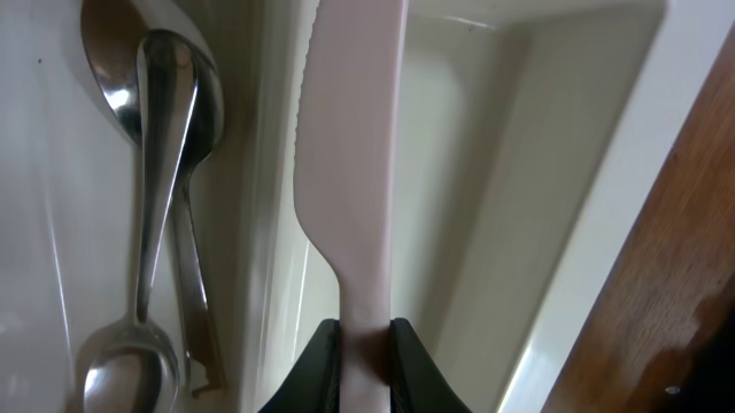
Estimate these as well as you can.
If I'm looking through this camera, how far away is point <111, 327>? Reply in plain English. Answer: I'd say 171 millimeters.
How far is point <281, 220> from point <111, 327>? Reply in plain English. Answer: It's about 96 millimeters.
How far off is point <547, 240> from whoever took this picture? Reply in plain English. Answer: Somewhere near 131 millimeters.
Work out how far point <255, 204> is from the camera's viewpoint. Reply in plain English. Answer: It's roughly 156 millimeters from the lens.
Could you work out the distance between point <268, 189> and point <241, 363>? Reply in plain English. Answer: About 95 millimeters apart.
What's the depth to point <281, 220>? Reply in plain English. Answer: 161 millimeters.
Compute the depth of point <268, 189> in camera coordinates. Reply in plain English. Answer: 154 millimeters from the camera.
